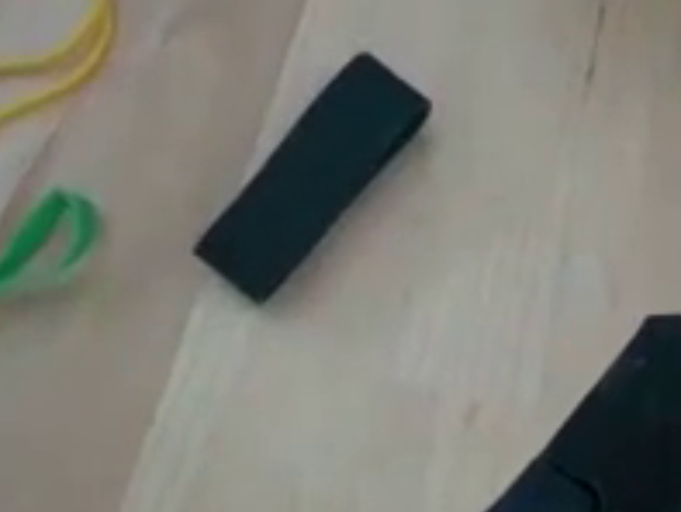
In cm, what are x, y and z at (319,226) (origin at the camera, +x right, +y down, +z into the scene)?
(-0.4, -0.7, 25.4)

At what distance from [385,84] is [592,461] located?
195mm

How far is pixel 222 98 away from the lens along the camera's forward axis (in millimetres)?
279

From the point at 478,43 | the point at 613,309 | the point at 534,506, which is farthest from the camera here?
the point at 478,43

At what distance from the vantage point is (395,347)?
0.828ft

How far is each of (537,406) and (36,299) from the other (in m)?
0.12

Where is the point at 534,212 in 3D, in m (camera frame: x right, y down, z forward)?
(0.045, -0.010, 0.258)

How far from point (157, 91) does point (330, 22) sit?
45 mm

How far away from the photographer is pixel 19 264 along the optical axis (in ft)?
0.89

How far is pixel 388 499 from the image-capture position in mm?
241

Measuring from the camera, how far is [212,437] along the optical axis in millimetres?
252

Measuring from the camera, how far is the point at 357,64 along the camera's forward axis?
262 millimetres

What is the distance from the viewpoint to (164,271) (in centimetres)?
26.6

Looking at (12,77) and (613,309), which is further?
(12,77)

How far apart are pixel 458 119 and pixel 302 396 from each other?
0.07 metres

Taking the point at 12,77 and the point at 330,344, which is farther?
the point at 12,77

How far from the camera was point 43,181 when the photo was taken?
27.8 centimetres

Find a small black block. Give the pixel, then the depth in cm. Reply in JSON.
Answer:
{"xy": [312, 174], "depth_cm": 25.6}
